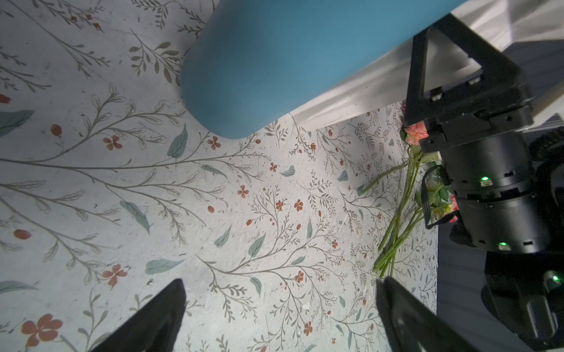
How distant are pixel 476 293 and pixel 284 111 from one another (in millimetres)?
833

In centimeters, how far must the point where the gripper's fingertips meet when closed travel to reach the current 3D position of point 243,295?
16.6

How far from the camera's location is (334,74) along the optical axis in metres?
0.124

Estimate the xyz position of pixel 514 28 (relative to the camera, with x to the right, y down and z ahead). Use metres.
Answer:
(0.166, -0.099, 0.141)

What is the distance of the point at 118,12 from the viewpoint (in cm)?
17.7

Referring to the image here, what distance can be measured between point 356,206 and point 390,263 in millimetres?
183

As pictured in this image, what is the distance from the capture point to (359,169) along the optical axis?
0.402 meters

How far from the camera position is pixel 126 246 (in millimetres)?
170

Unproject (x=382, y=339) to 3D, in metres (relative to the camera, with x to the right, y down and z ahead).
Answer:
(0.208, 0.318, 0.413)

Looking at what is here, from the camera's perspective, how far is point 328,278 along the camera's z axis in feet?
1.062

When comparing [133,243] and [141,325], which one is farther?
[133,243]

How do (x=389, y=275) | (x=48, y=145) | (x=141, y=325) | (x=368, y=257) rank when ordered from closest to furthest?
(x=141, y=325) → (x=48, y=145) → (x=368, y=257) → (x=389, y=275)

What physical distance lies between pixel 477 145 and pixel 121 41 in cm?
32.2

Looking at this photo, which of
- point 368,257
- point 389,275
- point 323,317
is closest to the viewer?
point 323,317

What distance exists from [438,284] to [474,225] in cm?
67.0

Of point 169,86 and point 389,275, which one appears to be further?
point 389,275

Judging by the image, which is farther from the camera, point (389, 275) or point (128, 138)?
point (389, 275)

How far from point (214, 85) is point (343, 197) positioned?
0.287 m

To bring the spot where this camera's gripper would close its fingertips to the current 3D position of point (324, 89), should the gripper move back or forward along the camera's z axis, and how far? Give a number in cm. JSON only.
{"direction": "forward", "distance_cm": 5.0}

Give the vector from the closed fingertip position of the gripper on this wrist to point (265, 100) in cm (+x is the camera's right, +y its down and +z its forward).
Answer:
(-1.2, -10.6, 5.8)

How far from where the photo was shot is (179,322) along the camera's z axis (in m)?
0.089

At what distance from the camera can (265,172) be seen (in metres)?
0.262

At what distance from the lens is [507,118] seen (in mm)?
141

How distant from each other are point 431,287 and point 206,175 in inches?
29.20

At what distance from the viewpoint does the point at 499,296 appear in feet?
0.609

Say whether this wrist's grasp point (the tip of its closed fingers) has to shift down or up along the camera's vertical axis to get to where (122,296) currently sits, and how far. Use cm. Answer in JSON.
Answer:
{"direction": "down", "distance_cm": 4.4}

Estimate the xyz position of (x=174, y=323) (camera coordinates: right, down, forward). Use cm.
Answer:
(-4.6, 5.9, 8.5)
